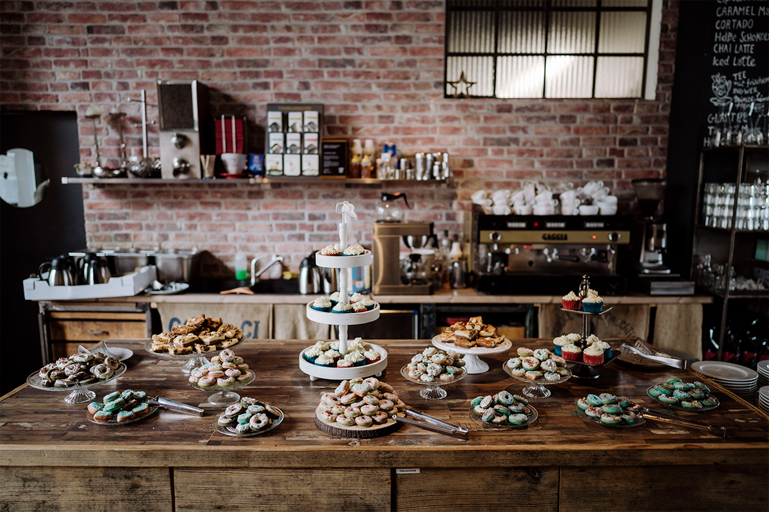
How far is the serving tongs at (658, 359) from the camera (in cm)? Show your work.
Edge pixels: (620, 347), (686, 365)
Physical size ≈ 30.0 cm
Apparent size = √((686 − 620)² + (365 − 347)²) = 68 px
Focal length ≈ 470 px
Depth = focal length × physical size / apparent size = 470 × 30.0 / 68 = 207.4 cm
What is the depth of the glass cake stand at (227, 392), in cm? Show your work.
Edge pixels: (190, 385), (254, 371)
Physical size ≈ 24.5 cm
Apparent size = √((254 − 190)² + (385 − 371)²) = 66 px
Depth = focal length × physical size / apparent size = 470 × 24.5 / 66 = 174.5 cm
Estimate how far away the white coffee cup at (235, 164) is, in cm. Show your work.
Edge pixels: (220, 156), (246, 156)
Physical size ≈ 20.7 cm
Apparent size = 246 − 220 = 26 px
Depth = focal length × physical size / apparent size = 470 × 20.7 / 26 = 374.2 cm
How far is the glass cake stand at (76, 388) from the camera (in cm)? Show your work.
Edge pixels: (26, 382), (125, 371)
Physical size ≈ 37.6 cm
Apparent size = √((125 − 26)² + (382 − 371)²) = 100 px
Depth = focal length × physical size / apparent size = 470 × 37.6 / 100 = 176.7 cm
